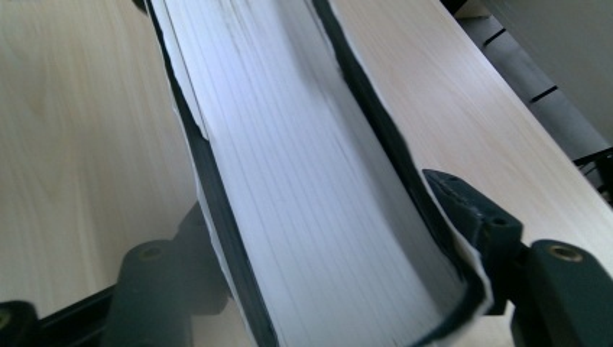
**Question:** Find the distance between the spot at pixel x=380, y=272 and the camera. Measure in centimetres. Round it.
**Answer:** 7 centimetres or so.

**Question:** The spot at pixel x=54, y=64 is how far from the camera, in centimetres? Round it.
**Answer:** Maybe 26 centimetres.

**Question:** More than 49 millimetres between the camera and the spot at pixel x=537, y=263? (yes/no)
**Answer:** yes

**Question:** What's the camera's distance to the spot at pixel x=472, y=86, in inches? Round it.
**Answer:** 16 inches, roughly.

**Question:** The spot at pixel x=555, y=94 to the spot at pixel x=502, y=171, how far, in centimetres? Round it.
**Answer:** Approximately 146 centimetres.

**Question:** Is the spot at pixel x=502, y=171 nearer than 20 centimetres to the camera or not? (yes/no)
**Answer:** no

